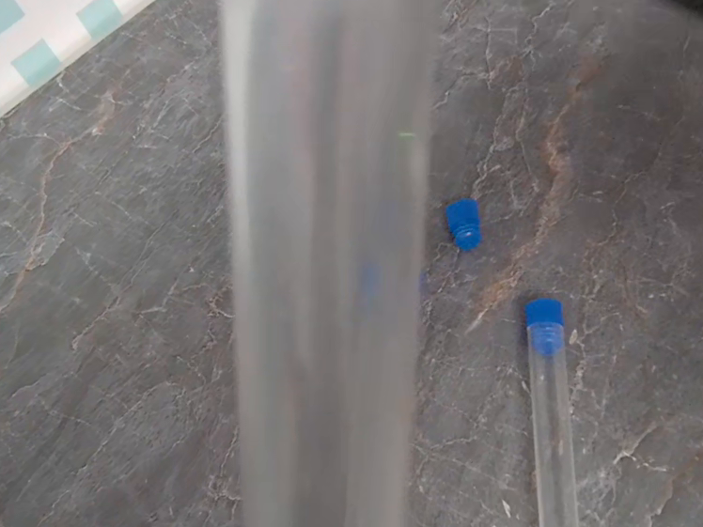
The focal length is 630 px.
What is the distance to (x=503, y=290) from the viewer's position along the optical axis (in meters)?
0.305

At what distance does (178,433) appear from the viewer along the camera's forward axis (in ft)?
0.992

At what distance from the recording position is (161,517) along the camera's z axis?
284mm

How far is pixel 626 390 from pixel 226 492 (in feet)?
0.590

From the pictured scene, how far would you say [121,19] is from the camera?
504 mm

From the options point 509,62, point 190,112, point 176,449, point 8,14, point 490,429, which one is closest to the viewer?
point 490,429

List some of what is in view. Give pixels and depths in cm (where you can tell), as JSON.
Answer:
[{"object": "gripped tube", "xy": [323, 209]}, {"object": "fitted stopper", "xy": [543, 314], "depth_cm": 28.7}, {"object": "loose stopper", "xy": [463, 225], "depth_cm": 31.2}]

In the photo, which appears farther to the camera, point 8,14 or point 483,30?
point 8,14

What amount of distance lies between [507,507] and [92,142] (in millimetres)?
325

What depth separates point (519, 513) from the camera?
0.848 ft

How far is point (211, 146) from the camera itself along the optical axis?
38.6 centimetres

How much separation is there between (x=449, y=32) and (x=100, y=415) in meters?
0.289

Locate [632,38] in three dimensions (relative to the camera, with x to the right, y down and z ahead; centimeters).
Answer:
(15.5, -11.8, 36.2)

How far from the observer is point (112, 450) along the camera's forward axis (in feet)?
0.998

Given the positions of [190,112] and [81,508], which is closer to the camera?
[81,508]

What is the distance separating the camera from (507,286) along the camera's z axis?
306 millimetres

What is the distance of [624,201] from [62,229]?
12.46 inches

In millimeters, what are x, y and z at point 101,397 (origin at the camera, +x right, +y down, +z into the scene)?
(-130, 65, 319)
